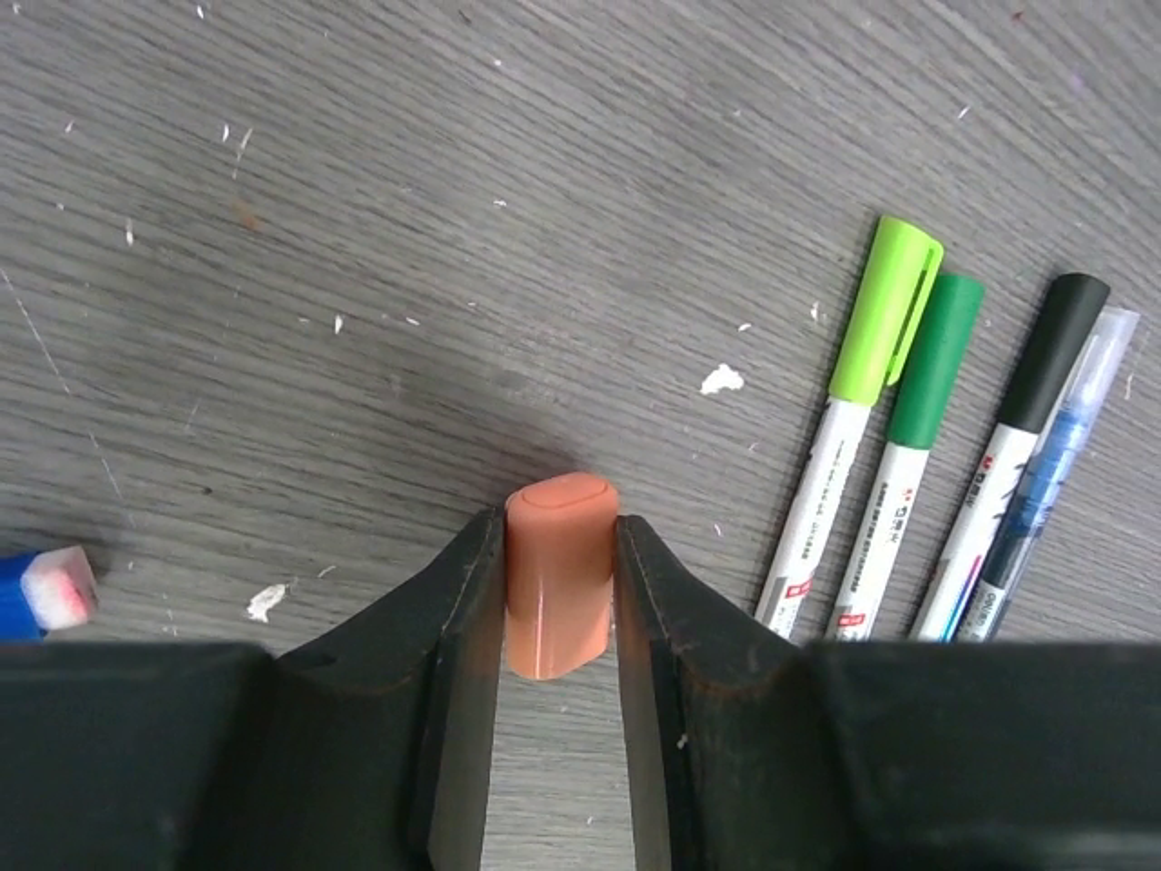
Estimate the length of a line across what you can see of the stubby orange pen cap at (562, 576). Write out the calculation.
Real span ~ 4.1 cm
Edge pixels: (562, 476), (562, 674)
Span in the image = 674 - 476 = 198 px
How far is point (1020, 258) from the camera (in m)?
0.18
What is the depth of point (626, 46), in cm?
13.0
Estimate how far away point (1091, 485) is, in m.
0.22
